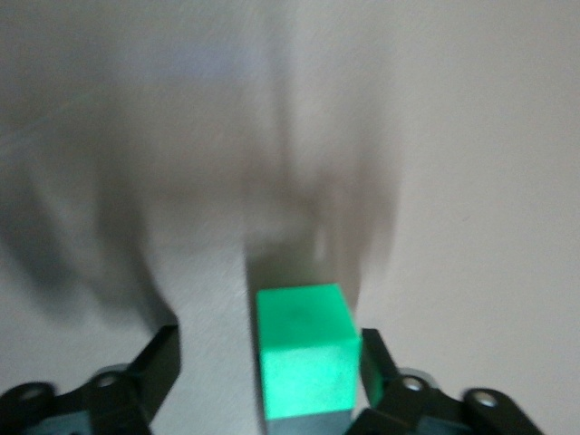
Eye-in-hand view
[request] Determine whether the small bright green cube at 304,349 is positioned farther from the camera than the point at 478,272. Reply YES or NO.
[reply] NO
